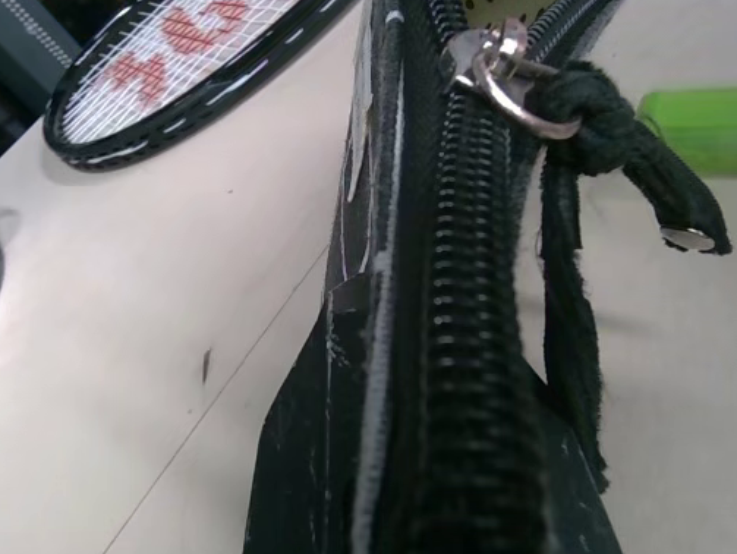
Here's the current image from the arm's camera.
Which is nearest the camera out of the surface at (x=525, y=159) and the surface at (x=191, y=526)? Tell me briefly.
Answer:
The surface at (x=525, y=159) is nearer.
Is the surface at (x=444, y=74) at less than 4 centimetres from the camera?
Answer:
no
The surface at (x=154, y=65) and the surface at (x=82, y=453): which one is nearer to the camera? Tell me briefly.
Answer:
Closer: the surface at (x=82, y=453)
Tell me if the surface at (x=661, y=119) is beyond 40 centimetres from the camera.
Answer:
no
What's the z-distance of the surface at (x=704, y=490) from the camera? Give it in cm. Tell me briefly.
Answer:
12 centimetres.
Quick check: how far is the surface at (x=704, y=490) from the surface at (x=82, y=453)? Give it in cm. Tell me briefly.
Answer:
They're about 20 centimetres apart.
